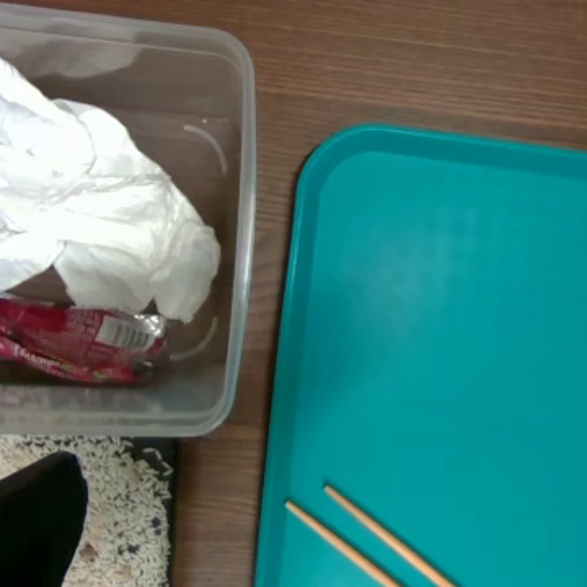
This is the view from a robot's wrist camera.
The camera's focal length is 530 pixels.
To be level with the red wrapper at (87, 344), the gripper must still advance 19.5 cm.
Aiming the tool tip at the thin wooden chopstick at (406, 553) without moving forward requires 4.4 cm right and 23.5 cm down.
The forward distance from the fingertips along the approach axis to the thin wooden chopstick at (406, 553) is 16.8 cm.
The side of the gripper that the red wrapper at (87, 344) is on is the left.
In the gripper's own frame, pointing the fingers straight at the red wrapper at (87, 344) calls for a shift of 14.9 cm left and 9.1 cm down.
